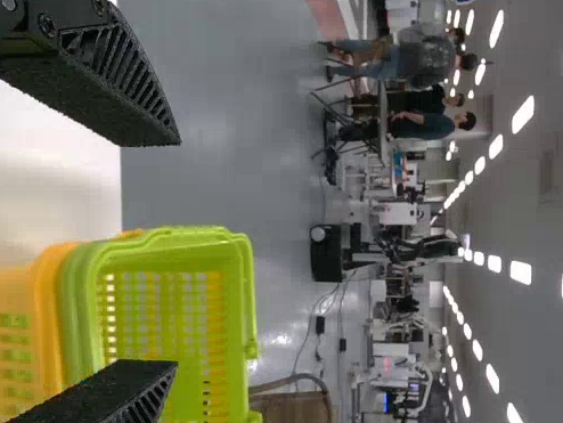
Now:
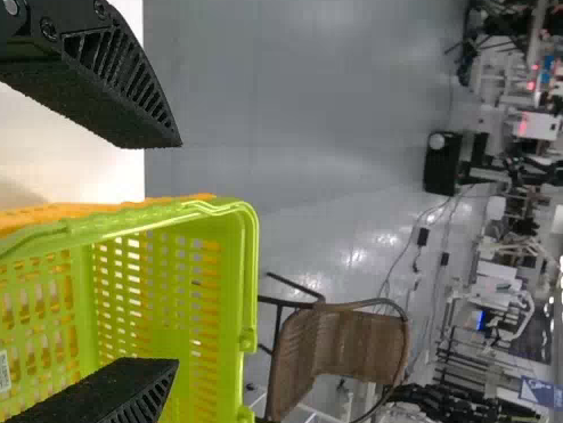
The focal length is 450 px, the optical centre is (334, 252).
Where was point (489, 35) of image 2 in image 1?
[345, 142]
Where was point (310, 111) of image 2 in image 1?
[204, 214]
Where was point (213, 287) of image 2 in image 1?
[218, 309]
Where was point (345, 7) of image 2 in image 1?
[224, 123]
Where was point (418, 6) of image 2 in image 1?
[284, 120]
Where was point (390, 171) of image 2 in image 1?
[281, 265]
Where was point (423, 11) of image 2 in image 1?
[289, 125]
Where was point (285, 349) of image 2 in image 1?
out of view
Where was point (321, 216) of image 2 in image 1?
hidden
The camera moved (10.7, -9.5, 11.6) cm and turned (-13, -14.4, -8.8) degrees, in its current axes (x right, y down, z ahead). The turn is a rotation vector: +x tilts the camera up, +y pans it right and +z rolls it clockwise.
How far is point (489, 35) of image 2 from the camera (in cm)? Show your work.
Match in image 1: (345, 142)
Lens distortion: small
With the camera's turn undone = (345, 142) rotated by (13, 14.4, 8.8) degrees = (496, 30)
Parallax in x = 496 - 489 = 7 px, too small to triangulate
Depth ~ 499.6 cm
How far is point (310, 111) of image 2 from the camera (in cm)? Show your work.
Match in image 1: (204, 214)
Lens distortion: small
With the camera's turn undone = (204, 214) rotated by (13, 14.4, 8.8) degrees = (332, 99)
Parallax in x = 332 - 310 = 22 px
Pixels from centre = 332 - 334 = -2 px
Depth = (focal length * move right - pixels from centre * move ahead) / parallax = (450 * 10.7 - (-2) * 11.6) / 22 = (4815 - (-23.2)) / 22 = 4838.2 / 22 = 219.9 cm
